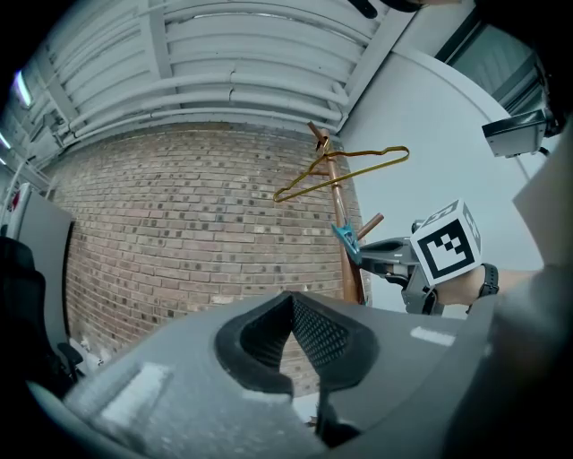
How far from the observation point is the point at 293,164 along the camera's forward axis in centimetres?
100.2

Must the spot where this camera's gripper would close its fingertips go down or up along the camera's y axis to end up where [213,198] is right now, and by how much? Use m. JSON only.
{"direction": "up", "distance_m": 0.232}

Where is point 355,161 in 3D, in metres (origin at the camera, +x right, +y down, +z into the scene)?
(0.613, -0.591, 1.076)

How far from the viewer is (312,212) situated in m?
0.907

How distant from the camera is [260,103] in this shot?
842 mm

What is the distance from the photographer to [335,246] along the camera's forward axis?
2.866ft

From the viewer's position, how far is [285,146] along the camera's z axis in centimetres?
104.7

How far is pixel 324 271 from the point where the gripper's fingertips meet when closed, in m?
0.761

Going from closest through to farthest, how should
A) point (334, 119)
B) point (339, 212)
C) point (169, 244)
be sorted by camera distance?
point (339, 212)
point (169, 244)
point (334, 119)

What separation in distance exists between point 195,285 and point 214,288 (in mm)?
107

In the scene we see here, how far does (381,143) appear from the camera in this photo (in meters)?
0.775

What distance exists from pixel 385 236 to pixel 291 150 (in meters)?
0.978

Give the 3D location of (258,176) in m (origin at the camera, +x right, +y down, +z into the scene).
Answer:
(-0.207, -0.355, 0.894)

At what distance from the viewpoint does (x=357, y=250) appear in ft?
0.736

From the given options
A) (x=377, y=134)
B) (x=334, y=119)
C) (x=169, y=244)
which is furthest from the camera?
(x=334, y=119)

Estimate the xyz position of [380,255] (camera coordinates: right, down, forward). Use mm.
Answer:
(142, 45, 182)

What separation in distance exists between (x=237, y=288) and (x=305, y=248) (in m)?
0.454

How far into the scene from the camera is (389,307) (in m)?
0.665

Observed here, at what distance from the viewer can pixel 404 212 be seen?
2.121 ft

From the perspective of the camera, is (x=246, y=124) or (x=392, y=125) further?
(x=246, y=124)

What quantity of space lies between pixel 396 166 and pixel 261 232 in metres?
0.951

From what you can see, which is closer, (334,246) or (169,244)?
(169,244)

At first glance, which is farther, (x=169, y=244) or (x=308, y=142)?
(x=308, y=142)

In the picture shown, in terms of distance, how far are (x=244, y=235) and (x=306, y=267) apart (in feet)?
1.350

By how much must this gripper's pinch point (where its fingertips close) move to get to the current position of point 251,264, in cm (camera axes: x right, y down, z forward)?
(-21.2, 15.1, 60.7)

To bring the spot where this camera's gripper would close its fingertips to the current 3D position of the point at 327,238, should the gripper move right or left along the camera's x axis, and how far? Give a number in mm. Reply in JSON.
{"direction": "right", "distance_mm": 253}

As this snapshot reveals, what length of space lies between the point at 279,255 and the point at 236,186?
52.2cm
